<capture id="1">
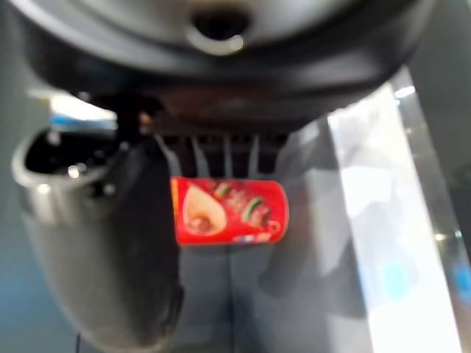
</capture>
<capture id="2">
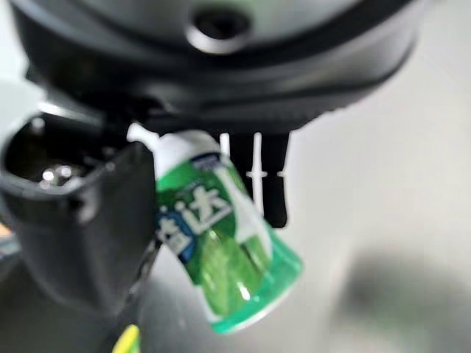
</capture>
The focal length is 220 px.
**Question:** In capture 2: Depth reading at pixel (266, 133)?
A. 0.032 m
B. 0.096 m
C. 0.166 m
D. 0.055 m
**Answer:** B

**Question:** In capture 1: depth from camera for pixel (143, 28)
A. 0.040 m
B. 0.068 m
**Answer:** A

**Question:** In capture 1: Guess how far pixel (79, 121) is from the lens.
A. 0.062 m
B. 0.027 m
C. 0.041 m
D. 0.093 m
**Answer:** A

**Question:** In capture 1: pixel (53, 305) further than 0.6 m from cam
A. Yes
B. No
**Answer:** B

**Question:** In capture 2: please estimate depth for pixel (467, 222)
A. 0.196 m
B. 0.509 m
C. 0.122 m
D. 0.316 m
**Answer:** A

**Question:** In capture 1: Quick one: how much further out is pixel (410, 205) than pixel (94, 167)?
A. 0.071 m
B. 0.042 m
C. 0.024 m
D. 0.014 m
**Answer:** A

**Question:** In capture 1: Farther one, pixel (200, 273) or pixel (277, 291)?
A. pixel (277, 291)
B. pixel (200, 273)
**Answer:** B

